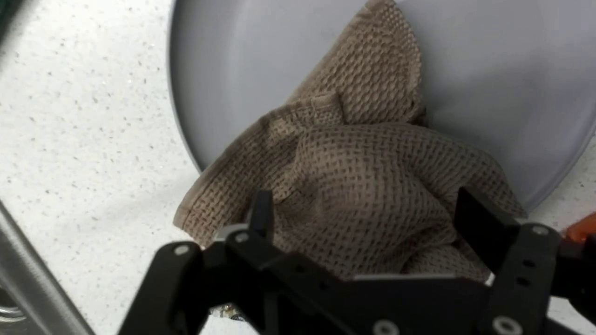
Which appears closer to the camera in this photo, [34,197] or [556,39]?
[556,39]

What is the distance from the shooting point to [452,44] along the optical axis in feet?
0.685

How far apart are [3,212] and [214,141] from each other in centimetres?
17.7

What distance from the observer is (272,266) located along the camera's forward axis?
0.091 meters

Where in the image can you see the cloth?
[363, 163]

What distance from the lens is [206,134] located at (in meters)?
0.223

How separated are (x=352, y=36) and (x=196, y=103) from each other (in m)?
0.105

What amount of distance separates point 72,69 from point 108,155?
0.060 meters

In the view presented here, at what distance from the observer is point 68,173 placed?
24.5 centimetres

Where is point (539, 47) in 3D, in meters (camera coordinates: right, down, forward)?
(0.146, -0.071, 0.208)

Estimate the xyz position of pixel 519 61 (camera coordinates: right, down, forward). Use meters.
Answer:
(0.135, -0.064, 0.211)

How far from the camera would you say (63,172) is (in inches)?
9.62

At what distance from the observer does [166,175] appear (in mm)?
244

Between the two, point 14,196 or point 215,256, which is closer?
point 215,256

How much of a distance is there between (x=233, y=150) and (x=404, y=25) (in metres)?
0.120

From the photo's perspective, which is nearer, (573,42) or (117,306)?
(573,42)

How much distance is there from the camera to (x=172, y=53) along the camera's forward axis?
0.200 m

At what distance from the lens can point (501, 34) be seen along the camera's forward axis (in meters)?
0.206
